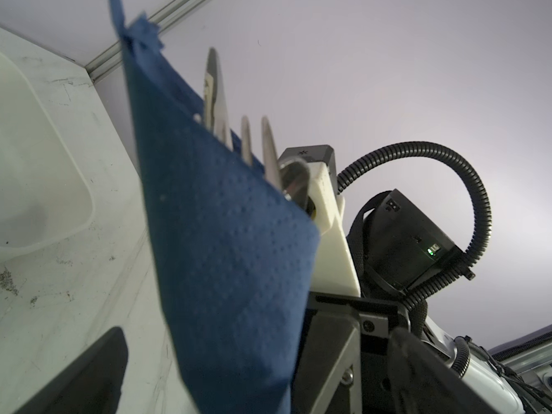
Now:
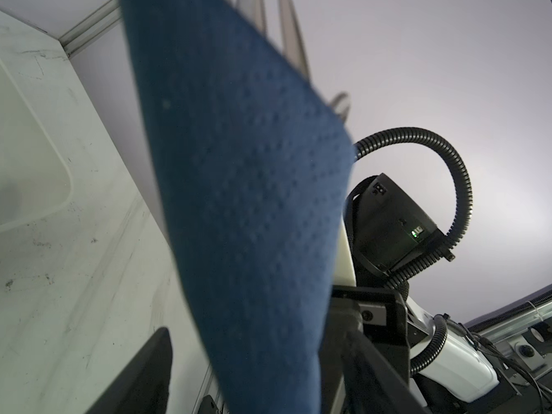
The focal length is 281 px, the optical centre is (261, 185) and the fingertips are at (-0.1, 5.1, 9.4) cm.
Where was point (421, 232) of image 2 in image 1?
[438, 250]
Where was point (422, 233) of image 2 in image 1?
[439, 250]
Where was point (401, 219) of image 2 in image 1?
[416, 236]
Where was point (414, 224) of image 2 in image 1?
[430, 242]
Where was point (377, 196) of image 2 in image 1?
[390, 213]
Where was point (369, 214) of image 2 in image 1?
[382, 231]
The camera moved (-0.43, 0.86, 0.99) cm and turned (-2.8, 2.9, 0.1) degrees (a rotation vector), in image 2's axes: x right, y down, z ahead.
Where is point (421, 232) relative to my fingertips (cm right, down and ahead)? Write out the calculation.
Same point in image 1: (438, 250)
Lens distortion: small
With the camera's turn undone = (438, 250) rotated by (2.8, -2.9, -0.1) degrees = (417, 234)
Shift in x = 417 − 421 = -4 px, too small to triangulate
Estimated depth ≈ 19.5 cm
Right of the camera ≈ 11.2 cm
Down from the camera ≈ 3.1 cm
Offset = (right, down, depth) − fingertips = (11.2, 3.1, 19.5) − (-0.1, 5.1, 9.4) = (11.3, -2.0, 10.1) cm
Between the fingers? no
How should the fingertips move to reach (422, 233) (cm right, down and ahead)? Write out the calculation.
Same point in image 1: (439, 250)
Lens distortion: small
With the camera's turn undone = (439, 250) rotated by (2.8, -2.9, -0.1) degrees = (418, 234)
Shift in x = 418 − 422 = -4 px, too small to triangulate
Estimated depth ≈ 19.5 cm
Right of the camera ≈ 11.2 cm
Down from the camera ≈ 3.1 cm
Offset = (right, down, depth) − fingertips = (11.2, 3.1, 19.5) − (-0.1, 5.1, 9.4) = (11.3, -2.0, 10.1) cm
Between the fingers? no
